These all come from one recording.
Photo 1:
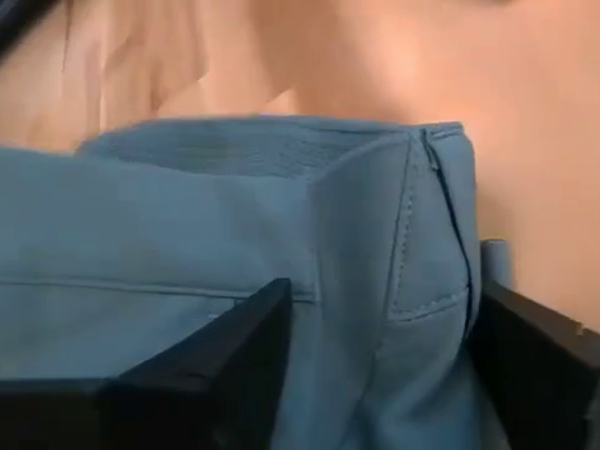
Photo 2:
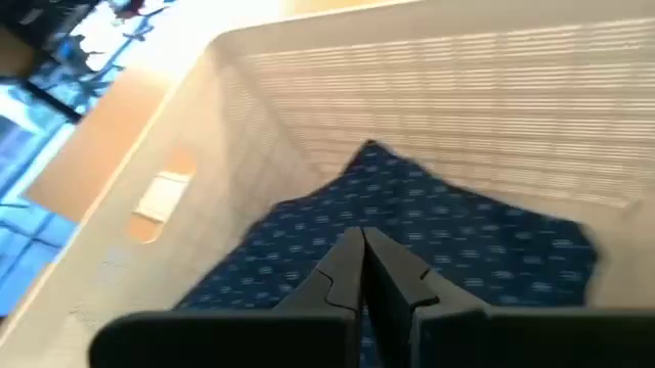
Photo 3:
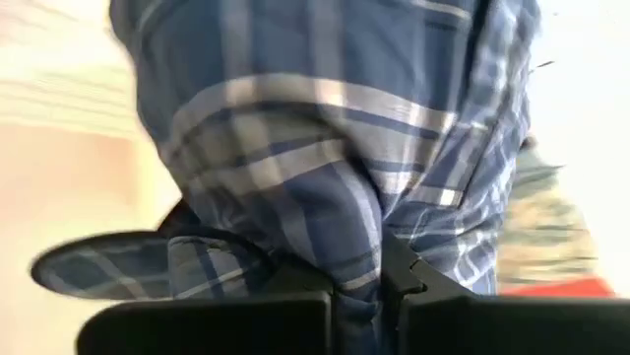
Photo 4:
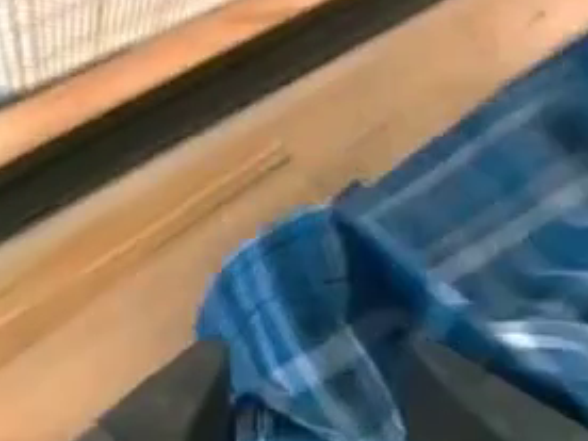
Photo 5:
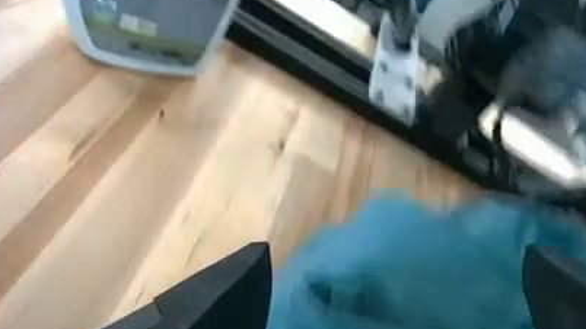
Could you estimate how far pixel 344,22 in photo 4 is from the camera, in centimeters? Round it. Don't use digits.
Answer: thirty-one centimetres
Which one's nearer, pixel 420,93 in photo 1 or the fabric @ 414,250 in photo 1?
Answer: the fabric @ 414,250 in photo 1
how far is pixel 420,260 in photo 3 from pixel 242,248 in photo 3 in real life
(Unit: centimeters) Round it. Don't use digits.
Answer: five centimetres
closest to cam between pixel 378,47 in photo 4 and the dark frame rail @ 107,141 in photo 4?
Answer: the dark frame rail @ 107,141 in photo 4
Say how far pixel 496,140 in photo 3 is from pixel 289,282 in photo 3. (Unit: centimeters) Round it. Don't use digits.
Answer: nine centimetres
